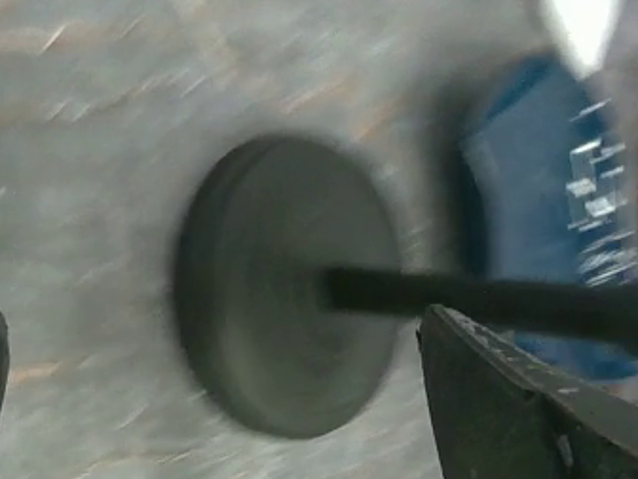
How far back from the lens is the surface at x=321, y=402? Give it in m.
0.267
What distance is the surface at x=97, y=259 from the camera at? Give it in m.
0.221
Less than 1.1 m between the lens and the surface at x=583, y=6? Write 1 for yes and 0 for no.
1
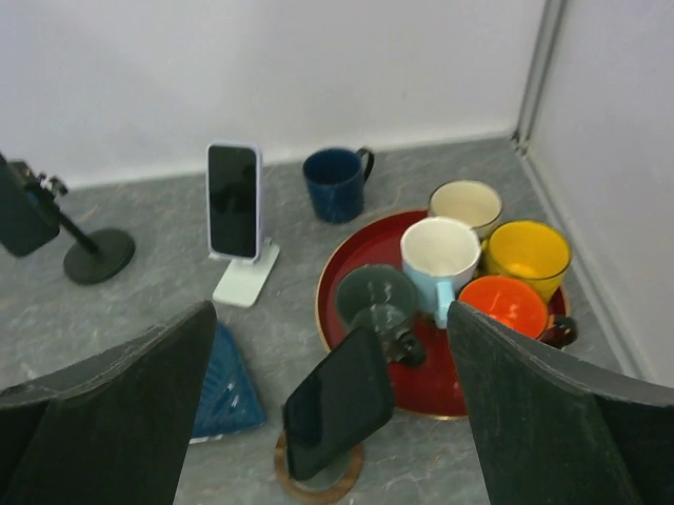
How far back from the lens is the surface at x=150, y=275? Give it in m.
0.631
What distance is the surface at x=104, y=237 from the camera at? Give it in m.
0.676
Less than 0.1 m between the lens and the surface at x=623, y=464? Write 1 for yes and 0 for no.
1
